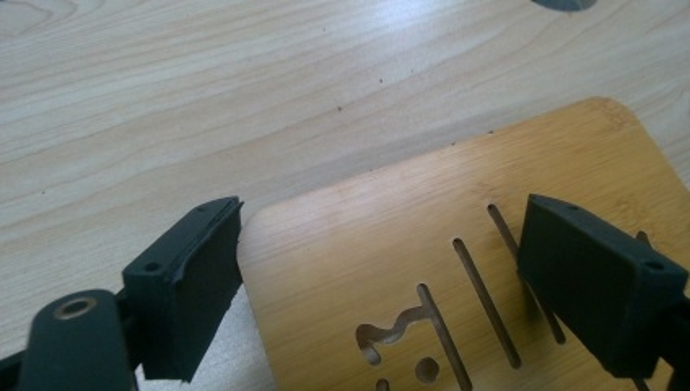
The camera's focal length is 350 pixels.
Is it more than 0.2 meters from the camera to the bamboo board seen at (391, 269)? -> no
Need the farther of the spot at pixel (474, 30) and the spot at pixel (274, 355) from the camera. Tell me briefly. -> The spot at pixel (474, 30), it's more distant.
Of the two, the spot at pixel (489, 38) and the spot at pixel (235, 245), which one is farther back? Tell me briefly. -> I think the spot at pixel (489, 38).
